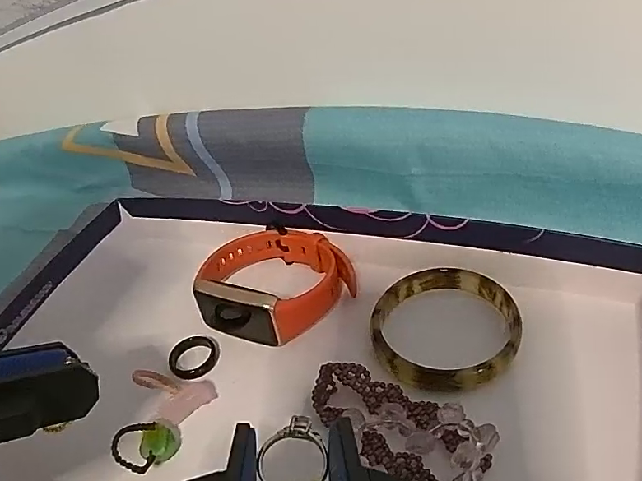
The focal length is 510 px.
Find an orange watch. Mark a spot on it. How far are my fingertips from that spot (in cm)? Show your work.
Where the fingertips would meet: pixel (293, 453), depth ≈ 12.9 cm
Orange watch: pixel (251, 314), depth ≈ 20.7 cm
Ahead = object depth - fingertip depth = 20.7 - 12.9 = 7.8 cm
Right of the fingertips ≈ -1.7 cm
Down from the fingertips ≈ -3.7 cm
Straight-line distance = √(ahead² + right² + down²) = √(7.8² + (-1.7)² + (-3.7)²) = 8.8 cm
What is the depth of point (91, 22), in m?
0.321
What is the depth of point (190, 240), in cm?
28.2
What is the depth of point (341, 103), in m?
0.287
